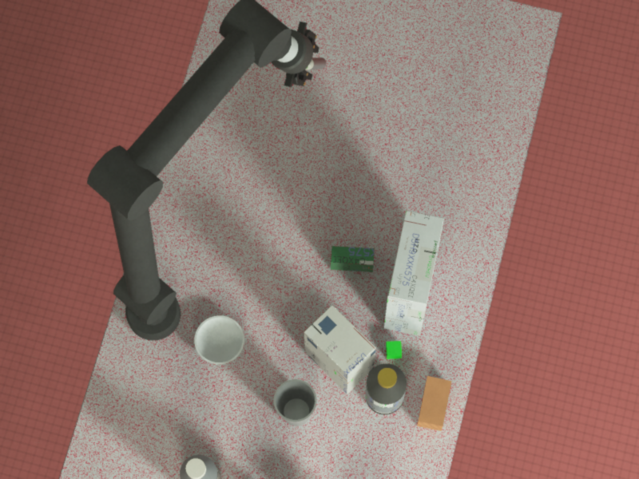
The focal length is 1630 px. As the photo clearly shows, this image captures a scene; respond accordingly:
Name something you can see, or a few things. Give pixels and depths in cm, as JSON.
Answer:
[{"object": "block", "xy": [394, 350], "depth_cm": 271.1}, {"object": "bowl", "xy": [219, 339], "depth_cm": 274.0}]

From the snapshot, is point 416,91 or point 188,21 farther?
point 188,21

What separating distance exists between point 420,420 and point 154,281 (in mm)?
497

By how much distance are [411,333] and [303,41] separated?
596 millimetres

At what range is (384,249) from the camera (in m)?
2.787

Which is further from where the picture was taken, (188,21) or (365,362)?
(188,21)

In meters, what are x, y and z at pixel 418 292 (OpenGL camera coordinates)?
(0.155, -0.083, -2.546)

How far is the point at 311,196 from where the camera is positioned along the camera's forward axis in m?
2.816

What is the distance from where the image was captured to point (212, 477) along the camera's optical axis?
2551 millimetres

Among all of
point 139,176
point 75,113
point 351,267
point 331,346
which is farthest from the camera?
point 75,113

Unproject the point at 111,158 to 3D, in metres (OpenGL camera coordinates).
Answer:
(-0.274, 0.107, -2.154)

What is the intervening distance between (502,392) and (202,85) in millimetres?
1577

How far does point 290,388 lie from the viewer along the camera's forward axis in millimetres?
2654

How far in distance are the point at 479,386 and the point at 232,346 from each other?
3.284ft

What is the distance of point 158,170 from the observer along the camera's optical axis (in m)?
2.185

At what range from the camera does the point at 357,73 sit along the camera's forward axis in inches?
113.41

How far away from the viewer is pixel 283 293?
2.767 m

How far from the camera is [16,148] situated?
12.345 feet
